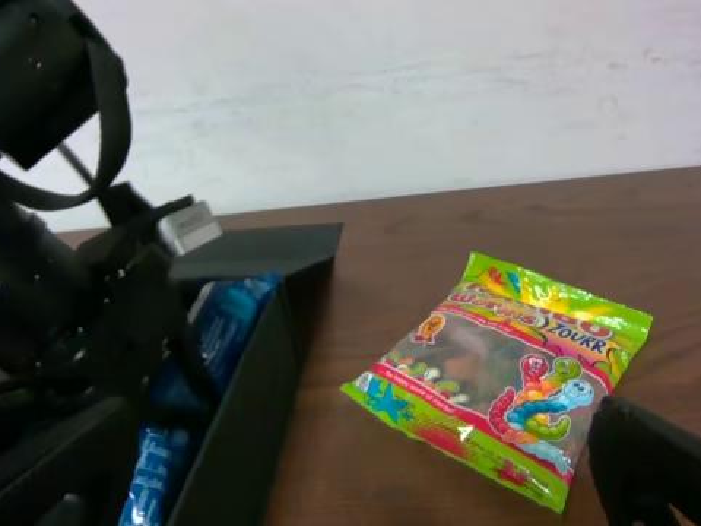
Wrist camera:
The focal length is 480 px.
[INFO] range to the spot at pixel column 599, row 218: 488 mm
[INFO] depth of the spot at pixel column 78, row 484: 78 mm
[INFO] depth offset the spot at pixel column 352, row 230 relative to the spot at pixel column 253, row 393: 284 mm
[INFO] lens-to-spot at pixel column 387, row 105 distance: 557 mm
